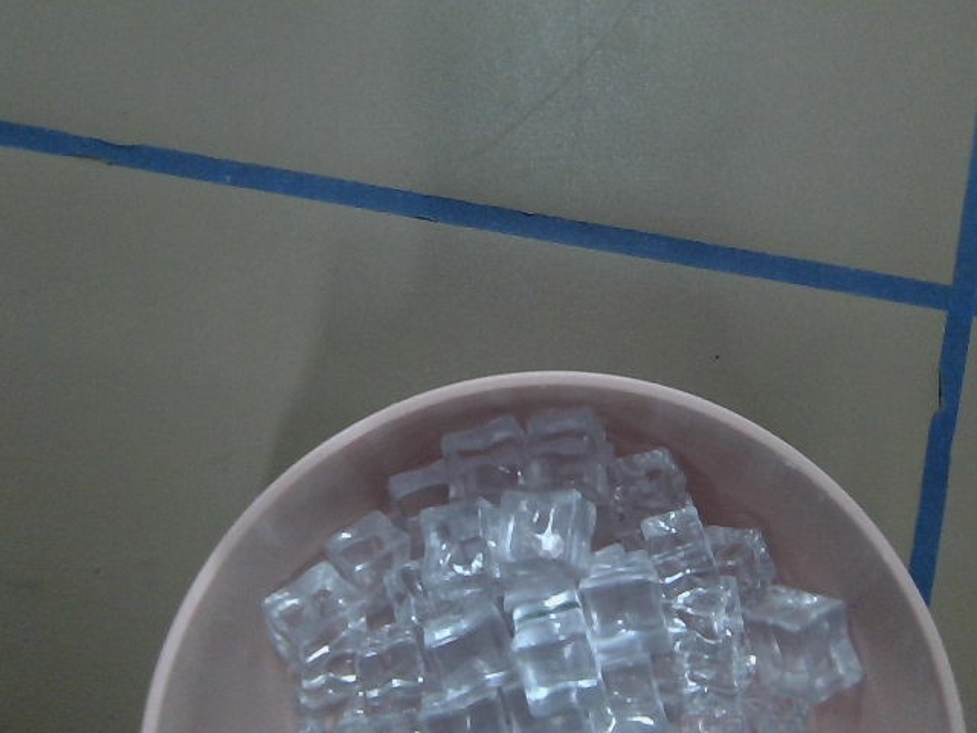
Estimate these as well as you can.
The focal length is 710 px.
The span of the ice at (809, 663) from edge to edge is 1 in.
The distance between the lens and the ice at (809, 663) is 8 in.
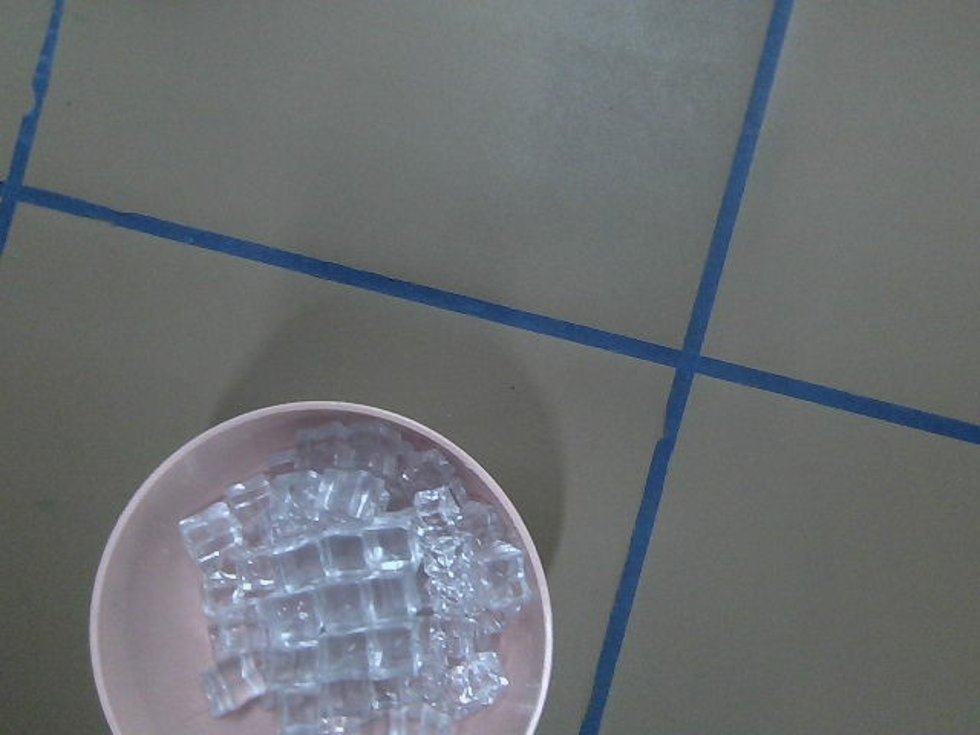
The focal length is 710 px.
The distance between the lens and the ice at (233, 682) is 14 in.
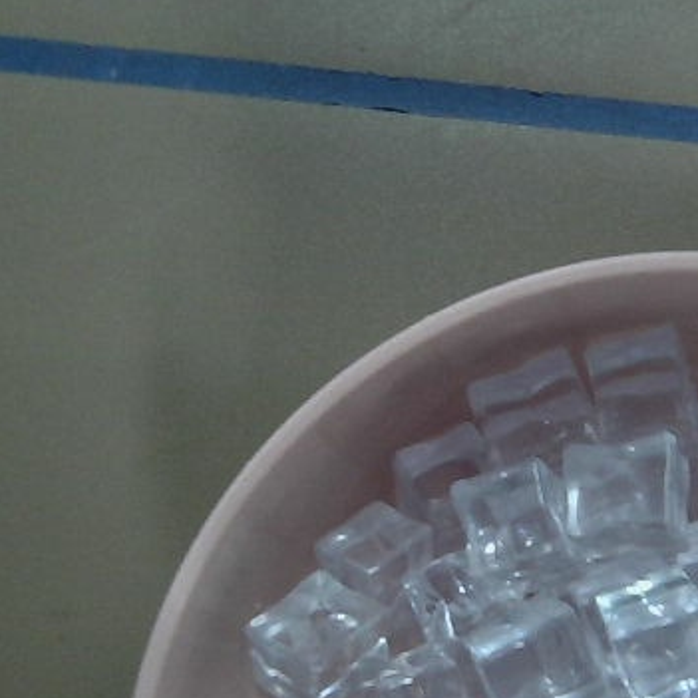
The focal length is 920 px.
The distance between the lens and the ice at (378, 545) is 9 in.
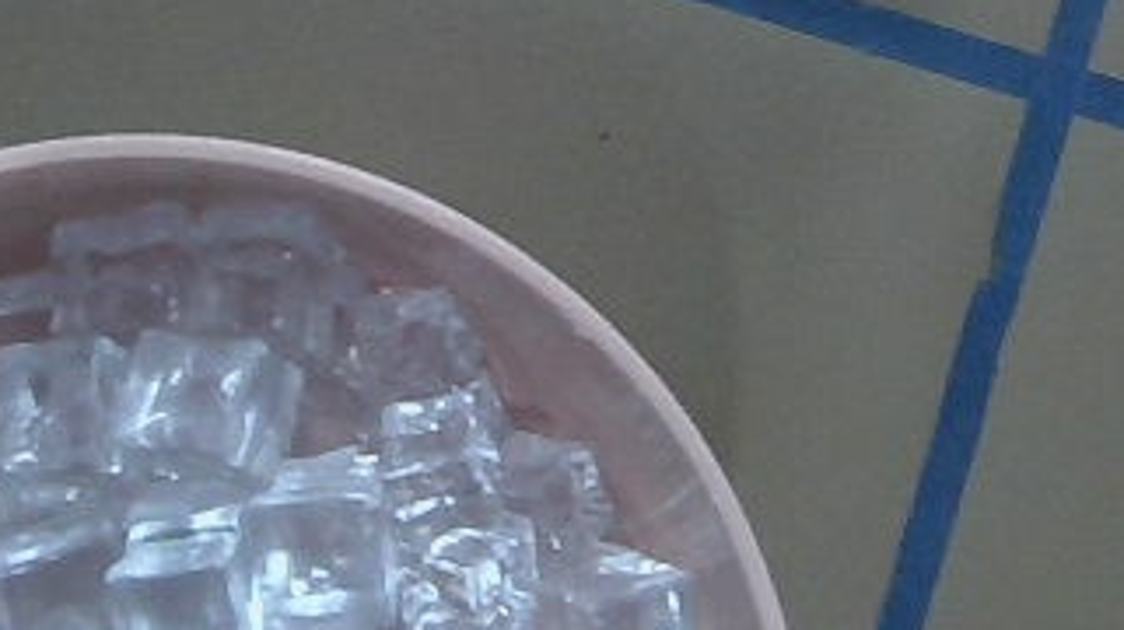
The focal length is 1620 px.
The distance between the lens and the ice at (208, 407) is 11 in.
